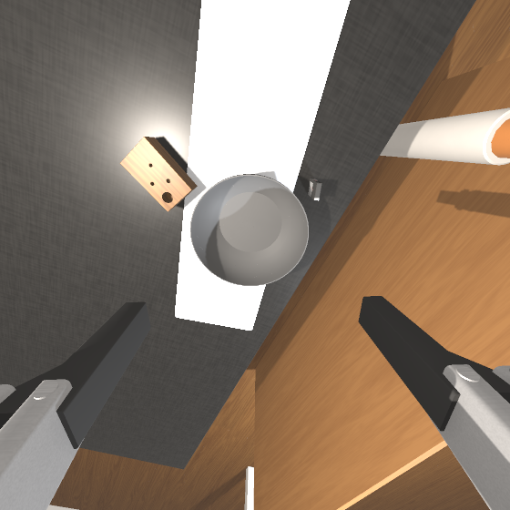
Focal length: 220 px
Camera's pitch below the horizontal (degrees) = 64
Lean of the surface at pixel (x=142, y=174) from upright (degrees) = 90
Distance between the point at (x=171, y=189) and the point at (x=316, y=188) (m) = 0.258
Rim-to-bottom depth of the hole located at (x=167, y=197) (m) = 0.023
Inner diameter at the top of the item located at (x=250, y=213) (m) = 0.209
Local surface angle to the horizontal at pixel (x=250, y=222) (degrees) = 0
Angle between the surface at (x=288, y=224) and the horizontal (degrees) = 41
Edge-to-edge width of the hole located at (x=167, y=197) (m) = 0.020
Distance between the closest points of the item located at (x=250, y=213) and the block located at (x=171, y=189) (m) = 0.028
